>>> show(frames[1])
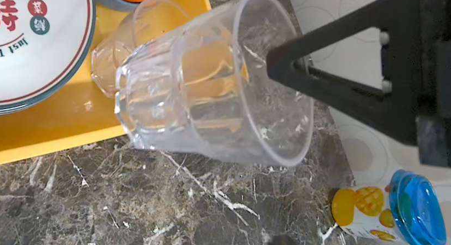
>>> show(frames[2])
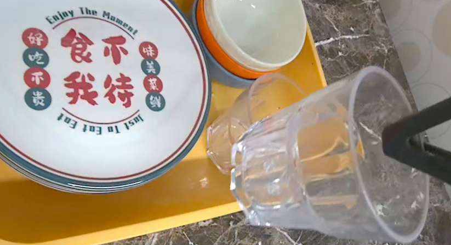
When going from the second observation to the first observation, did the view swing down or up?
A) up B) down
B
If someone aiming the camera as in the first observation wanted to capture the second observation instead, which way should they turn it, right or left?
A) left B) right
A
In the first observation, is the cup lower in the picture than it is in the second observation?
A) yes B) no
B
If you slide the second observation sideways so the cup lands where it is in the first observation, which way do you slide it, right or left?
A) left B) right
A
